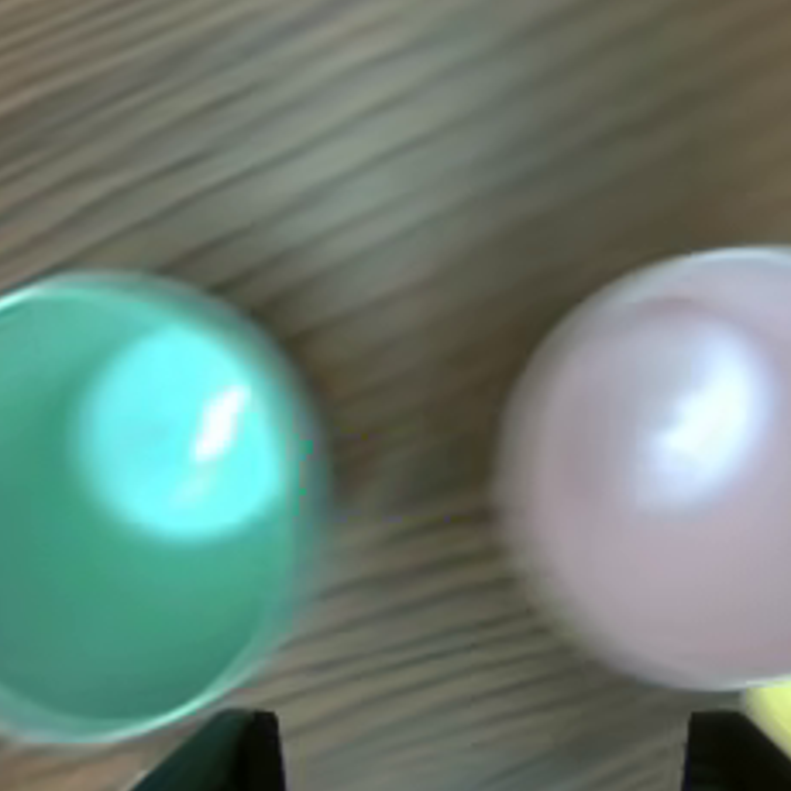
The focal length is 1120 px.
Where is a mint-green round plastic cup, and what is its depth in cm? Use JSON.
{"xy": [84, 476], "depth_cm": 26.1}
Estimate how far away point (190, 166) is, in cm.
26.3
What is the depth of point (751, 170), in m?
0.27
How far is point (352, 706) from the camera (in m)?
0.28
